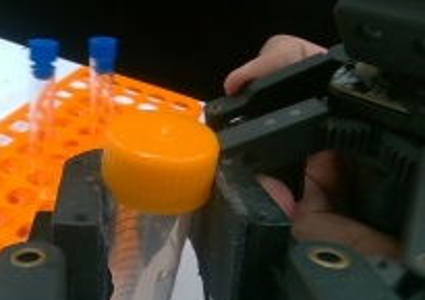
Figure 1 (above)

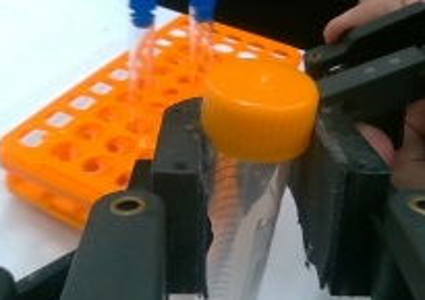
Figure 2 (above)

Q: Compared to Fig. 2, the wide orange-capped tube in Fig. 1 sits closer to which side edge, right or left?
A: Left
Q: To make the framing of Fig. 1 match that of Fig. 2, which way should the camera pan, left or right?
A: Left
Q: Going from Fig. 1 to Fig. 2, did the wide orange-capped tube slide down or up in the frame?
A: Up
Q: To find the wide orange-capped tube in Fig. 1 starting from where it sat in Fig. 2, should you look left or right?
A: Left
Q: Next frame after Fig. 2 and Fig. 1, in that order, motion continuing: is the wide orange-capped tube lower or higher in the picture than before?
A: Lower
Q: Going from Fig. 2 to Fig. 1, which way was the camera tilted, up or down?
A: Up
